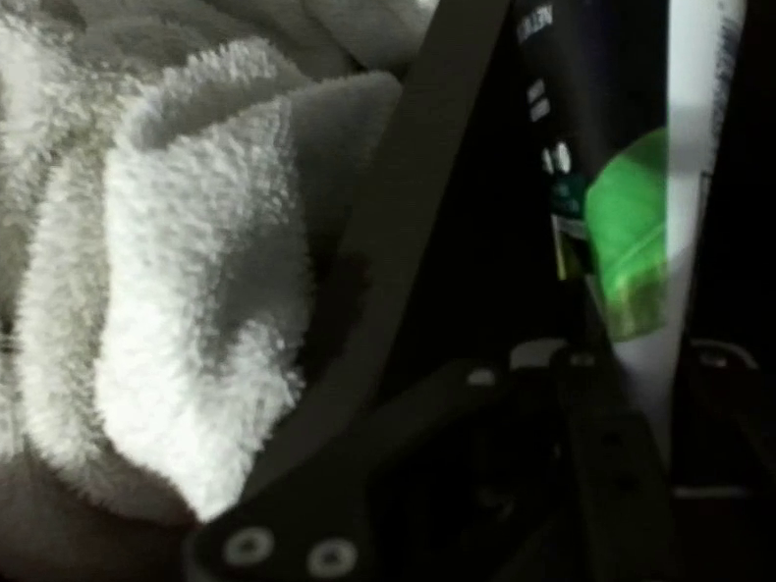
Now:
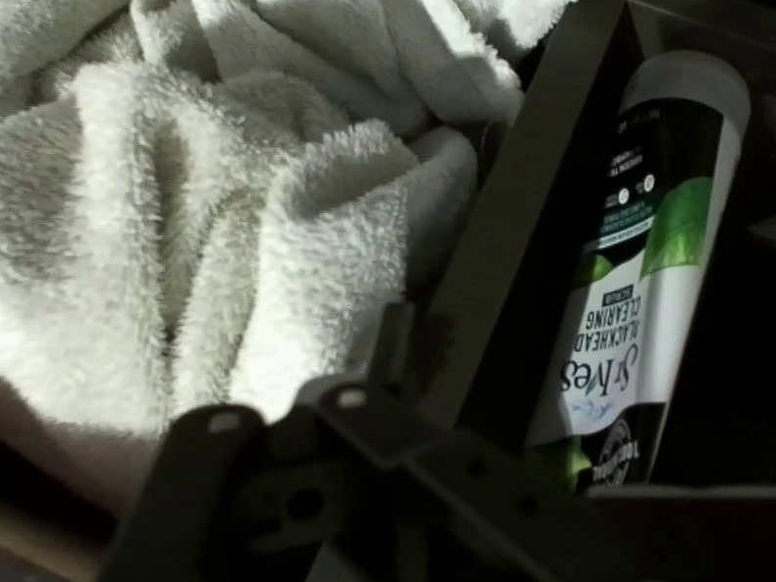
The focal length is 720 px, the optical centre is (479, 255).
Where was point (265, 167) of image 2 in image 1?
[110, 98]
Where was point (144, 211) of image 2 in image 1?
out of view
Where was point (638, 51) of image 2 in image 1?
out of view
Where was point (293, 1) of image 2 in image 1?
out of view
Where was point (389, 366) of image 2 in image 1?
on the gripper
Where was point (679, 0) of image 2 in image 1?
out of view
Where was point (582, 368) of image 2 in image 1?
moved
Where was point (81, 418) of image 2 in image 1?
out of view
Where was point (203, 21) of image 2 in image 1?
out of view
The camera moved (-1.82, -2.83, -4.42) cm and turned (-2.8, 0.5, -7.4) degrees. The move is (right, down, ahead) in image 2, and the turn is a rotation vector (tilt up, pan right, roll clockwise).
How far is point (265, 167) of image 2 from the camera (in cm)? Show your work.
In image 1: (110, 98)
Lens distortion: small
With the camera's turn undone = (110, 98) rotated by (2.8, -0.5, 7.4) degrees = (123, 12)
Disparity in y = 12 − 167 = -155 px
Pixels from centre = 12 − 255 = -243 px
Depth = (focal length × move down − pixels from centre × move ahead) / disparity = (720 × (-2.83) − (-243) × (-4.42)) / (-155) = (-2037.6 − 1074.06) / (-155) = -3111.66 / (-155) = 20.1 cm
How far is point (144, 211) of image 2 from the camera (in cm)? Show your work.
In image 1: out of view, so can't triangulate
Depth ≈ 18.6 cm
